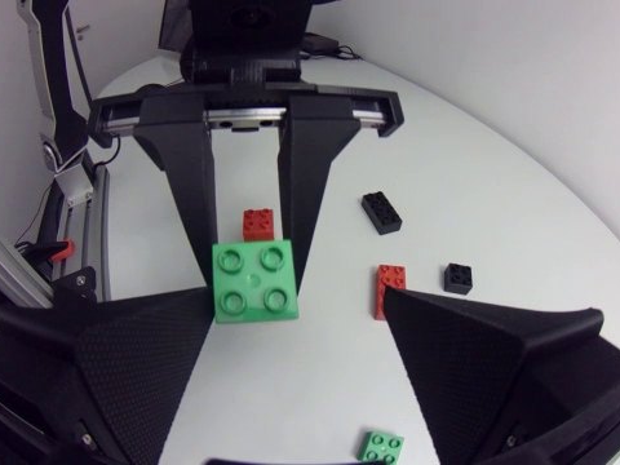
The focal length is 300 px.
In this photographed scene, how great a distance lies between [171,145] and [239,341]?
239 millimetres

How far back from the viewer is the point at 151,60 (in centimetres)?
113.5

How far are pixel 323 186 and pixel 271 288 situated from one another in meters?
0.05

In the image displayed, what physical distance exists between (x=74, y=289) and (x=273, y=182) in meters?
0.33

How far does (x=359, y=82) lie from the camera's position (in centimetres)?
78.0

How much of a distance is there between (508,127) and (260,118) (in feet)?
2.39

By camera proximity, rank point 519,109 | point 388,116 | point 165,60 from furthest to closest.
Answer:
point 165,60 → point 519,109 → point 388,116

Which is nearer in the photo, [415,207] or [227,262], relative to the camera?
[227,262]

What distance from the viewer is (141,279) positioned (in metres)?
0.33

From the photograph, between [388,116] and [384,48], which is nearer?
[388,116]

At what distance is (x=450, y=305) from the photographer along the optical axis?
0.07 m

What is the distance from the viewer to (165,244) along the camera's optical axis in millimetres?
372

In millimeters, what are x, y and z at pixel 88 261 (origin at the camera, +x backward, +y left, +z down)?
(-300, 284, 42)

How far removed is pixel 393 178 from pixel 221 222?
282 mm

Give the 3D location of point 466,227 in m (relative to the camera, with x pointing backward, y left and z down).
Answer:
(-0.396, -0.235, -0.004)

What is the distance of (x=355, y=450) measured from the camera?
0.705 feet

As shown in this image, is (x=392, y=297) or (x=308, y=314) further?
(x=308, y=314)

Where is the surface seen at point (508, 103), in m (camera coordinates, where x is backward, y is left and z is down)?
(-0.555, -0.494, -0.309)

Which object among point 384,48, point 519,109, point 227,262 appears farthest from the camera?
point 384,48

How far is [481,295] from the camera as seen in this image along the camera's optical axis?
321 mm

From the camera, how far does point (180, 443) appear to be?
0.686ft

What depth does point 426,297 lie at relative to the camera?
8.5 centimetres

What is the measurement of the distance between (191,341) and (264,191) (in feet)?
1.21
